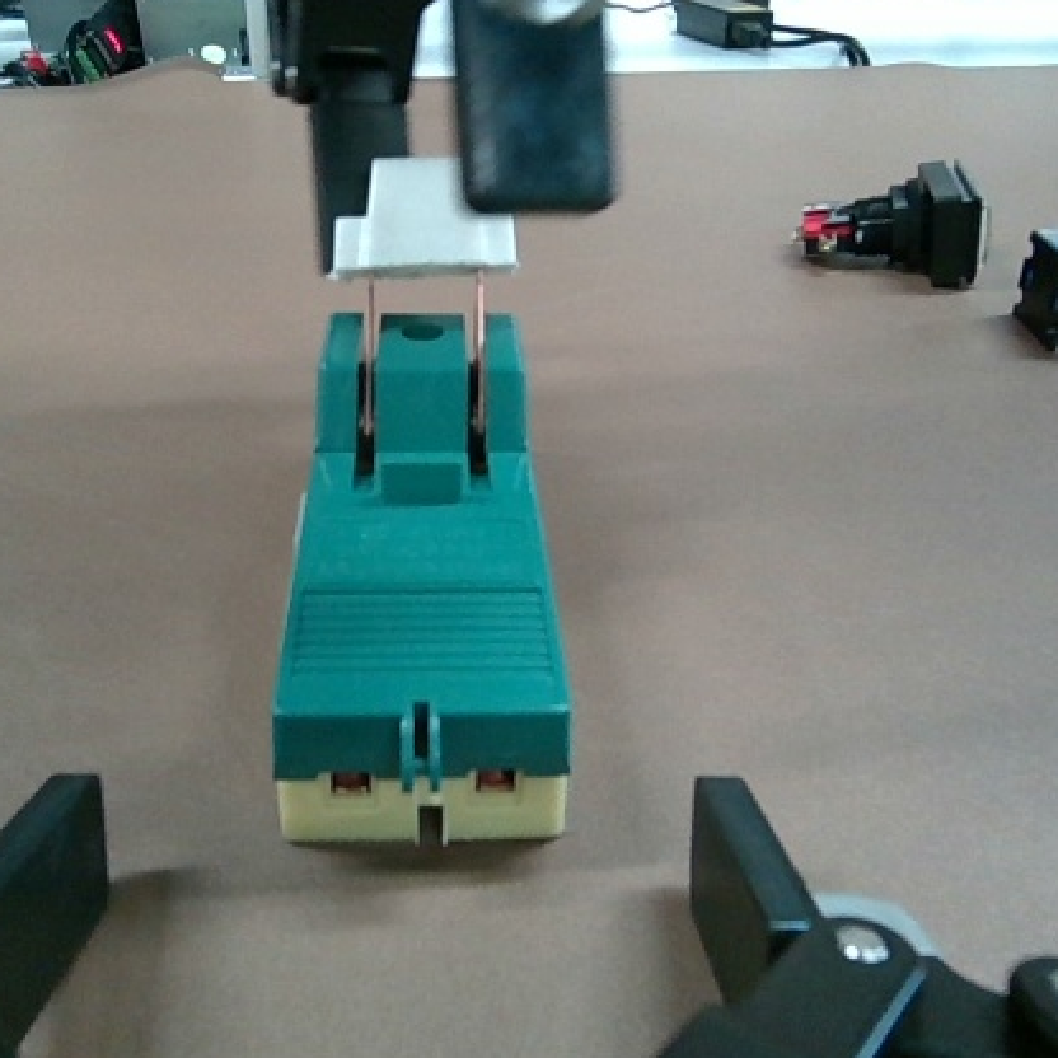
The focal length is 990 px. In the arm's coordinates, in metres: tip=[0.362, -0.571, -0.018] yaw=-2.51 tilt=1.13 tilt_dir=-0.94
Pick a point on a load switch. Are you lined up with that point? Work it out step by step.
Load switch: at (418, 606)
Where the gripper would land if it went straight down: (401, 836)
Error right in the image: about 0.003 m
Error up in the image: about 0.015 m
Image right, in the arm's axes = (cos(yaw), sin(yaw)) = (cos(-2.51), sin(-2.51)) = (-0.807, -0.590)
Image up, in the arm's axes = (-sin(yaw), cos(yaw)) = (0.590, -0.807)
Move = error right * image right + error up * image up = 0.003 * (-0.807, -0.590) + 0.015 * (0.590, -0.807) = (0.006, -0.014) m
New position = tip + move = (0.362, -0.571) + (0.006, -0.014) = (0.368, -0.585) m
Length of the move = sqrt(0.006^2 + (-0.014)^2) = 0.015 m
Lined up (within 0.02 m)? 0.015 < 0.02, so yes
